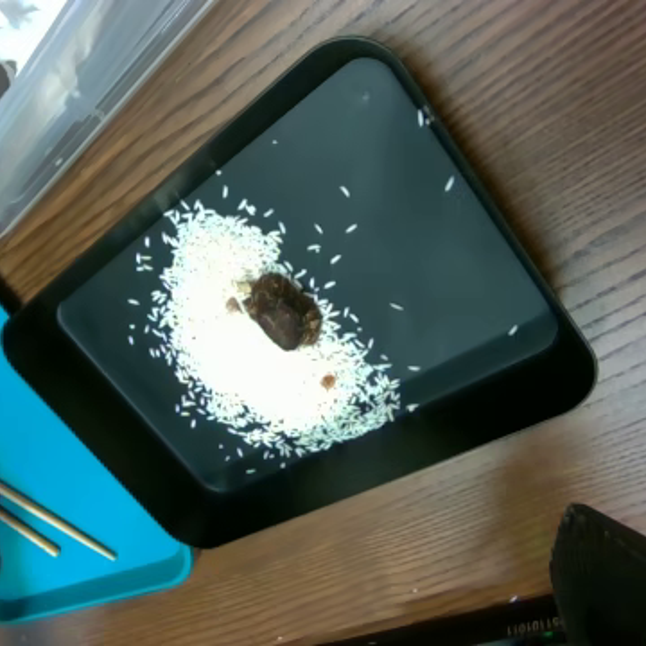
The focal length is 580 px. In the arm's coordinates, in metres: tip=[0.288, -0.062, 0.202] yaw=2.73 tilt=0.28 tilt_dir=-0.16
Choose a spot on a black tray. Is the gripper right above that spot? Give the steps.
Black tray: pixel (341, 128)
Where the gripper would land: (394, 191)
Gap right in the image ~ -0.027 m
Gap up in the image ~ 0.026 m
Image right, in the arm's axes = (cos(yaw), sin(yaw)) = (cos(2.73), sin(2.73)) = (-0.916, 0.400)
Image up, in the arm's axes = (-sin(yaw), cos(yaw)) = (-0.400, -0.916)
Move = gap right * image right + gap up * image up = -0.027 * (-0.916, 0.400) + 0.026 * (-0.400, -0.916) = (0.014, -0.035) m
Goal = tip + move = (0.288, -0.062) + (0.014, -0.035) = (0.302, -0.097) m
Length of the move = sqrt(0.014**2 + (-0.035)**2) = 0.038 m
Lined up (within 0.02 m)? 0.038 >= 0.02, so no
